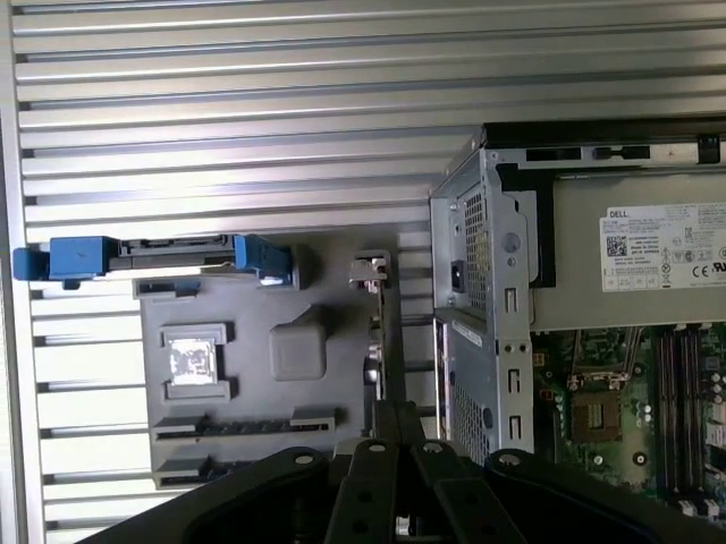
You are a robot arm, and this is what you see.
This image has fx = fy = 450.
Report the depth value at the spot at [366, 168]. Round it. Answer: 37 centimetres.
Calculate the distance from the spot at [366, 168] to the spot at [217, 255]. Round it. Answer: 19 centimetres.
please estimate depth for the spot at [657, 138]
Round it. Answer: 21 centimetres.
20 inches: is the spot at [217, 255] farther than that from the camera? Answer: No.
